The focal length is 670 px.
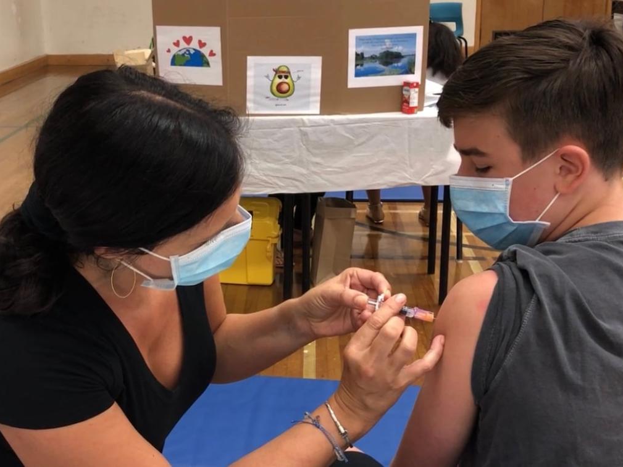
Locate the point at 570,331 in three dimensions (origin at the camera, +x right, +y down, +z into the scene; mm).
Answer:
(334, 127, 863)

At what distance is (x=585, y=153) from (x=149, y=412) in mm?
857

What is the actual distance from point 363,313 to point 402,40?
5.65 feet

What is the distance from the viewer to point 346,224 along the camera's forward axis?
9.97 ft

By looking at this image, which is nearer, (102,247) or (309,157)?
(102,247)

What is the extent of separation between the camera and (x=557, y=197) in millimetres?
1068

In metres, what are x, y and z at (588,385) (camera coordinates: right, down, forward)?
(0.36, 0.19, 0.86)

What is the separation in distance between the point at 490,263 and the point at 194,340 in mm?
2303

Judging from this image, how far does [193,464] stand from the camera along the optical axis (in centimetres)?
194

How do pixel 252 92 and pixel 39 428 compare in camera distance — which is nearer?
pixel 39 428

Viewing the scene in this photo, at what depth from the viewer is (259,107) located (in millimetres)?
2696

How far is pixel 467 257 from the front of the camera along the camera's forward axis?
11.4 feet

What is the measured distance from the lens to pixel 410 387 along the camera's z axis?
7.76ft

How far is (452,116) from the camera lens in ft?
3.71

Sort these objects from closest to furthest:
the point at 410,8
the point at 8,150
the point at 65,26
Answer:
the point at 410,8, the point at 8,150, the point at 65,26

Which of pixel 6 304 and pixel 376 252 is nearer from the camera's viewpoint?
pixel 6 304

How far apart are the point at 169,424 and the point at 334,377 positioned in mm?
1158

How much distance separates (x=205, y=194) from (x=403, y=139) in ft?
5.98

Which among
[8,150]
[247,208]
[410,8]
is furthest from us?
[8,150]

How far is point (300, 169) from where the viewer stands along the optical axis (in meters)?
2.73

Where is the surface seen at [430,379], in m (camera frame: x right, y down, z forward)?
(0.18, 0.23, 1.04)

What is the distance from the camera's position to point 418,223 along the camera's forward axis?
13.2 feet

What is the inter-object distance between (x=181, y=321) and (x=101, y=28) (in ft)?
30.6
